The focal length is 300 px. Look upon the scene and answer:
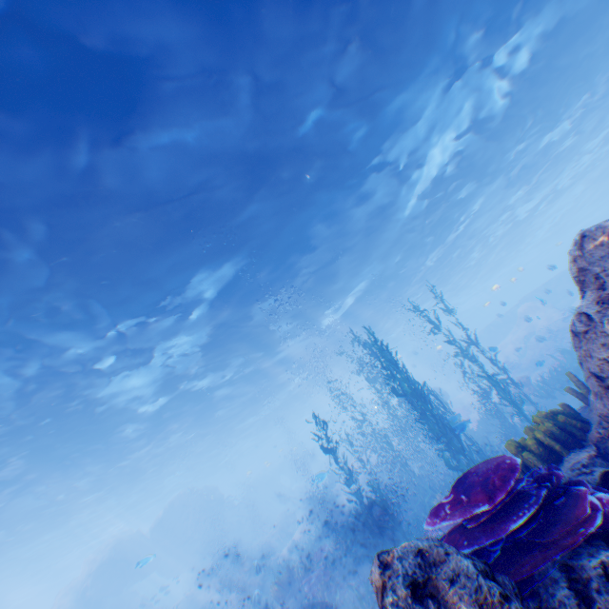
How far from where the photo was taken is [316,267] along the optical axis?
17.2 m

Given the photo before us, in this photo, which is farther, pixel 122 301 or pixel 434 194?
pixel 434 194

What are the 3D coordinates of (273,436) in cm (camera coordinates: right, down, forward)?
(-584, 2487, 5747)

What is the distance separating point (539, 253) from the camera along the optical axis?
59.1 m

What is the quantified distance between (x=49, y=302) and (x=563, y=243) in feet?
287

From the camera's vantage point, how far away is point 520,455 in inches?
170

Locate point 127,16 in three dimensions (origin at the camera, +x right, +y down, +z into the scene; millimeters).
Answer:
(-3422, -5550, 5871)

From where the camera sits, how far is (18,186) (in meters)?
7.02

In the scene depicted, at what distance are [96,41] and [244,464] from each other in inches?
2884

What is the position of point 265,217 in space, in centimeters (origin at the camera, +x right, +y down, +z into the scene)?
(-152, -344, 1202)

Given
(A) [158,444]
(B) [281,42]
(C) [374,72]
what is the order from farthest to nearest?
1. (A) [158,444]
2. (C) [374,72]
3. (B) [281,42]

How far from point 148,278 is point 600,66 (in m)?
25.9

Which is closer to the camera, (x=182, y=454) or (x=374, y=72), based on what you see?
(x=374, y=72)

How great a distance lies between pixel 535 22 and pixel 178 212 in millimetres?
15241

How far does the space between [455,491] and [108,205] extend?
9.91 m

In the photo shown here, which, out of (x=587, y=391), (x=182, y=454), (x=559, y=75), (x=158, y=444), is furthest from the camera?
(x=182, y=454)

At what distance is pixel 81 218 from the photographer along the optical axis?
327 inches

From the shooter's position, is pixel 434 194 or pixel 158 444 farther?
pixel 158 444

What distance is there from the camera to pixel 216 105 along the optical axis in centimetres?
793

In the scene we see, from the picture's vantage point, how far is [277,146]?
9.83 meters

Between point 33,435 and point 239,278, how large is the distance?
12.9m

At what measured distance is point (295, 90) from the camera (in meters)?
8.75

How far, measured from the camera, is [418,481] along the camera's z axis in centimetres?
1523
